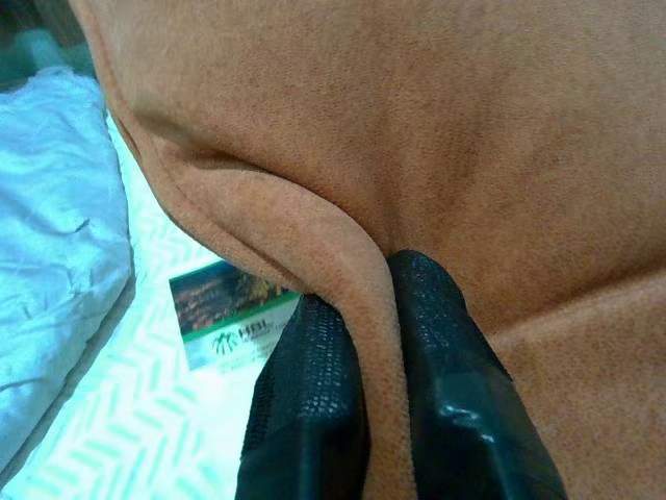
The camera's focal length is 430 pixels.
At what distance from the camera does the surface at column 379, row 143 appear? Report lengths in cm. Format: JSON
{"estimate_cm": 9.2}
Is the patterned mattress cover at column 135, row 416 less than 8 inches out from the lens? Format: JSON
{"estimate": false}
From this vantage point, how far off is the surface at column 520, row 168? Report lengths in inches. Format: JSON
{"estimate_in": 3.8}
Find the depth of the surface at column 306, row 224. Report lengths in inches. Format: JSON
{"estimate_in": 2.9}
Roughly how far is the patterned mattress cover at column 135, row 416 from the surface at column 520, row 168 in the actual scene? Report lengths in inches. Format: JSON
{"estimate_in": 14.8}
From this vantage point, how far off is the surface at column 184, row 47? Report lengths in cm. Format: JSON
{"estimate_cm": 8.9}
